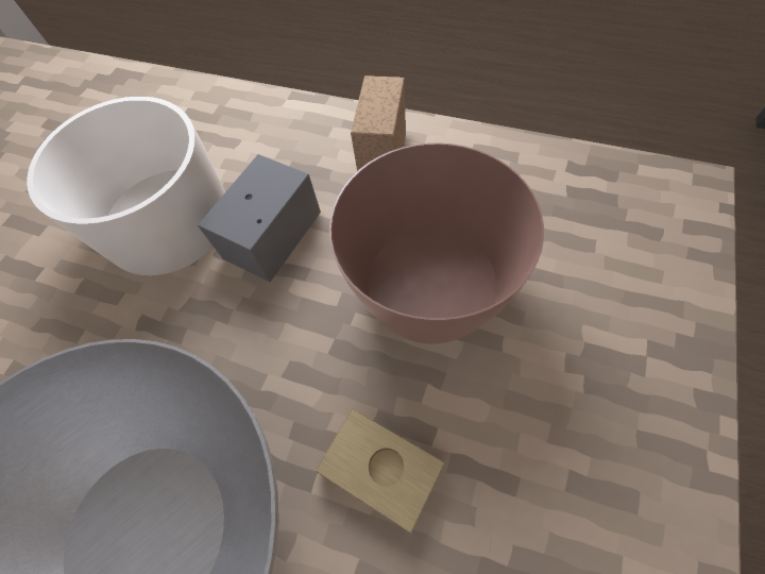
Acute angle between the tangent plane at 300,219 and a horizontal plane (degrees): 90°
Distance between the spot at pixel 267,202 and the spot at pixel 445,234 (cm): 16.0 centimetres
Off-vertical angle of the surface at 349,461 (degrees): 90°
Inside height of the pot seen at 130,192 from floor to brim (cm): 8.5 centimetres
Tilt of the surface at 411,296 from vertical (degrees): 90°
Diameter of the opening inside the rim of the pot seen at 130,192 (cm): 12.8 centimetres
